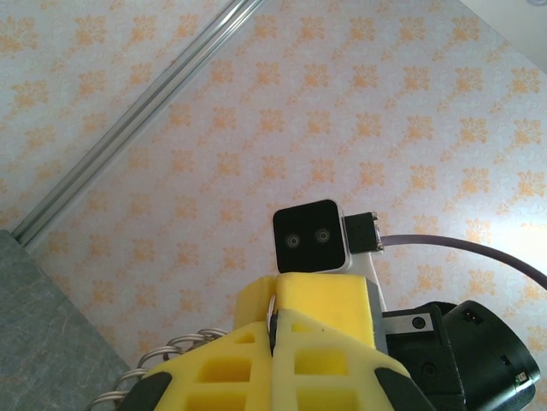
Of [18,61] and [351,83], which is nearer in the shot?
[18,61]

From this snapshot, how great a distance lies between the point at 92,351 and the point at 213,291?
0.23 metres

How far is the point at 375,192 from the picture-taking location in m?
0.64

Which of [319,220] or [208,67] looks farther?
[208,67]

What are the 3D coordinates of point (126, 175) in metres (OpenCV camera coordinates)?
(-0.294, -0.062, 0.691)

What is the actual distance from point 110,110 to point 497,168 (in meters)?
0.73

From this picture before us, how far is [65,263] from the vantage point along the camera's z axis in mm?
702

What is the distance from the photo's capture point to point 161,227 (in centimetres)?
68.3

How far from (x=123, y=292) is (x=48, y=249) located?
190 millimetres

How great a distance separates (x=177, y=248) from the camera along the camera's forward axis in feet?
2.23

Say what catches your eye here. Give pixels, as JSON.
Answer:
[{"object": "keyring", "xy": [163, 355]}]

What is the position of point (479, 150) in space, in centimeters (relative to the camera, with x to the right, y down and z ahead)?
(38.9, -10.4, 61.9)

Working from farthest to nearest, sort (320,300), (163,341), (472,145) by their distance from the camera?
1. (163,341)
2. (472,145)
3. (320,300)

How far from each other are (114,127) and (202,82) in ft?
0.65

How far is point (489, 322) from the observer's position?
8.01 inches

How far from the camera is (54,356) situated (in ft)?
1.73

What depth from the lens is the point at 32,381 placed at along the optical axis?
0.47 meters

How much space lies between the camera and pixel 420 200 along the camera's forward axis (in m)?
0.63
